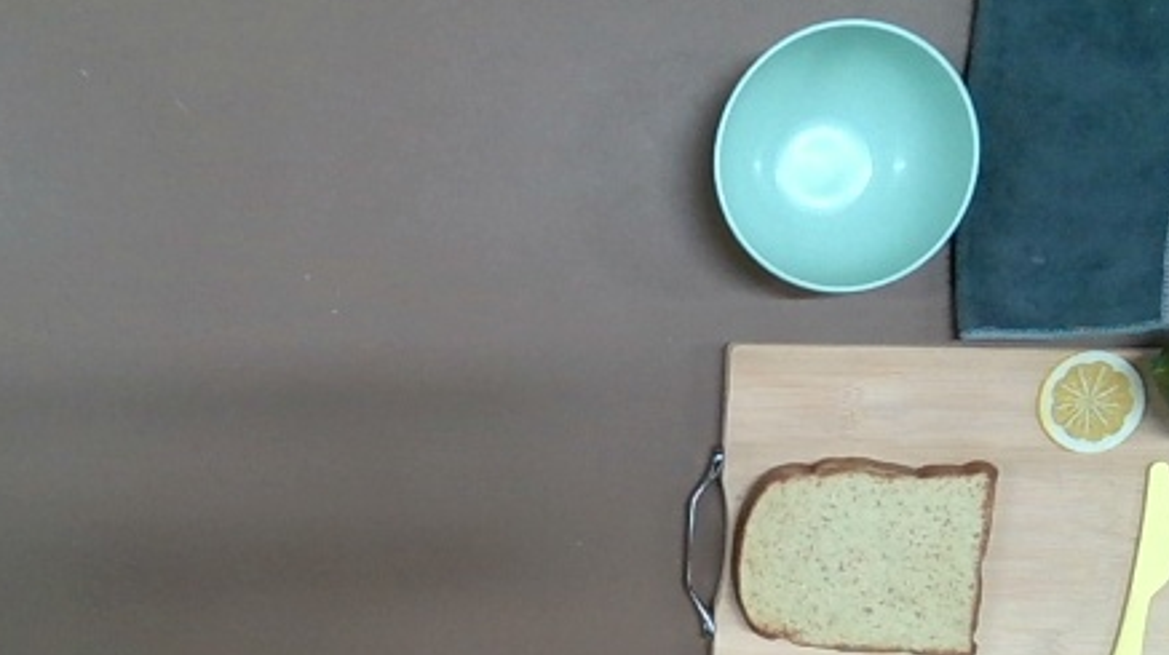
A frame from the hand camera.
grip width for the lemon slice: 5.8 cm.
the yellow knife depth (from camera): 59.3 cm.
